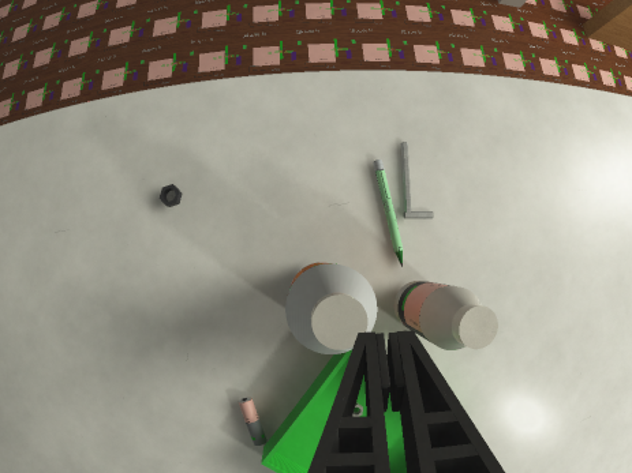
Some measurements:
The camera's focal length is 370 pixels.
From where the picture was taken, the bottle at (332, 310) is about 19 cm away.
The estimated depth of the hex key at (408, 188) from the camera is 36 cm.
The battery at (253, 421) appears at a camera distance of 33 cm.
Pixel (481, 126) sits 37 cm from the camera.
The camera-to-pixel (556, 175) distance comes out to 38 cm.
